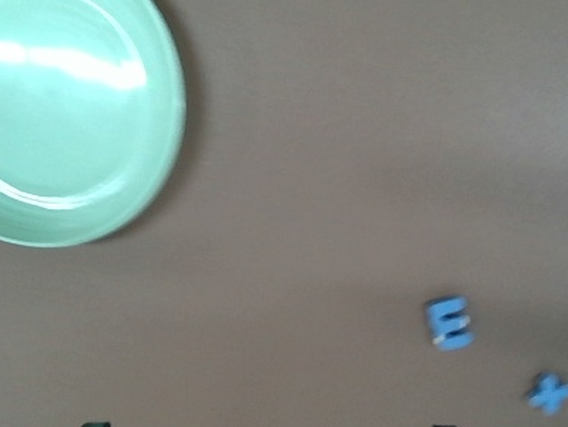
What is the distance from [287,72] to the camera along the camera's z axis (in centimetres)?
36.8

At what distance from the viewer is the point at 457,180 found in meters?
0.37

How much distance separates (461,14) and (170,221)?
0.779 feet

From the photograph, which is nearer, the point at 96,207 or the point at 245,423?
the point at 96,207

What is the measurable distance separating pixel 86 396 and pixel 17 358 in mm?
59

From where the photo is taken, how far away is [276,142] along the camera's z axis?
0.38 metres

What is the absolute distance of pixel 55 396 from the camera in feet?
1.38

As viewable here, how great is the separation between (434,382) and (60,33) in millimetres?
356

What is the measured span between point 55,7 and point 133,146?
10.0 cm

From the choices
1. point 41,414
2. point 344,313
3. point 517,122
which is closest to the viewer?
point 517,122

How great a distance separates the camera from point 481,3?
35.2cm

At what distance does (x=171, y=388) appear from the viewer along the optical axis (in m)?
0.41

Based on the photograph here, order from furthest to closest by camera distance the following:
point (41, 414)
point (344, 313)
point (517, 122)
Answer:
point (41, 414)
point (344, 313)
point (517, 122)

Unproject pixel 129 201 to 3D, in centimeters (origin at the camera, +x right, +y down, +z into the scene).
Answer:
(-10.3, -0.8, 37.2)

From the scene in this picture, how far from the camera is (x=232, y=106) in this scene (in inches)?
14.72

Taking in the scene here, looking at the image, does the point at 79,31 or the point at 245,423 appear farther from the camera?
the point at 245,423

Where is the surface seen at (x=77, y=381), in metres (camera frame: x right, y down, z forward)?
(-0.158, 0.128, 0.416)

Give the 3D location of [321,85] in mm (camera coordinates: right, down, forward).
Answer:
(25, -84, 367)

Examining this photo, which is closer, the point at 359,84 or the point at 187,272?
the point at 359,84

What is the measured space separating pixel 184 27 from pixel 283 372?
0.25 metres

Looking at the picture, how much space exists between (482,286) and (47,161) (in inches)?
12.48

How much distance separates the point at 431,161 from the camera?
37.0cm

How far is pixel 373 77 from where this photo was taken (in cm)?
36.4
